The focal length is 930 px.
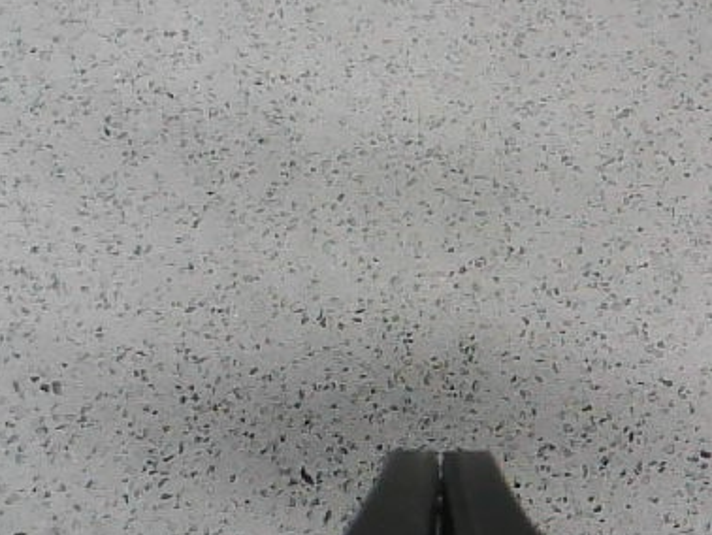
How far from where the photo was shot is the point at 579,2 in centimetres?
34.6

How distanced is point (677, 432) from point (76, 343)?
18.9cm

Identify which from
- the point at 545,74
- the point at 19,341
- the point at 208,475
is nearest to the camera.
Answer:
the point at 208,475

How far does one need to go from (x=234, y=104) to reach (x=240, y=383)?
0.105 metres

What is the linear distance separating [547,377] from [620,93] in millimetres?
112

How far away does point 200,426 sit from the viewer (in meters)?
0.286

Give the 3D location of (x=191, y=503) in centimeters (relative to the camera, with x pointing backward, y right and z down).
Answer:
(-27.7, -4.8, 7.0)

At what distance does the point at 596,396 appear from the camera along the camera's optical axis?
28.0cm

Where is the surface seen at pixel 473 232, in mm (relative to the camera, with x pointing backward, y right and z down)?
(-308, 39, -12)

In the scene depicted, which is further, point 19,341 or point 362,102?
point 362,102

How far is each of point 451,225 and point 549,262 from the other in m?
0.035

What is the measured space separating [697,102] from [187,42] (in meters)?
0.186

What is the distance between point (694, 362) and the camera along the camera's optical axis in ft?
0.927

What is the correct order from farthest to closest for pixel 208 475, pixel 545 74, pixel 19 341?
pixel 545 74
pixel 19 341
pixel 208 475

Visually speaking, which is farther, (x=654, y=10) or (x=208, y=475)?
(x=654, y=10)

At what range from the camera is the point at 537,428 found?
27.8cm

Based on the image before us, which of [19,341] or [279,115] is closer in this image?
[19,341]

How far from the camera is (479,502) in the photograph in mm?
96

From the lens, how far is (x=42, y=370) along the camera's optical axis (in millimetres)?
299

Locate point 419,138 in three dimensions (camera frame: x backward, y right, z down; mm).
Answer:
(-326, 22, -45)

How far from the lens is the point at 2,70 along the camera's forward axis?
0.350m

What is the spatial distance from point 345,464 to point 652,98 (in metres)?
0.168

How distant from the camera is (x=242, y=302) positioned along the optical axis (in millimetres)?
304
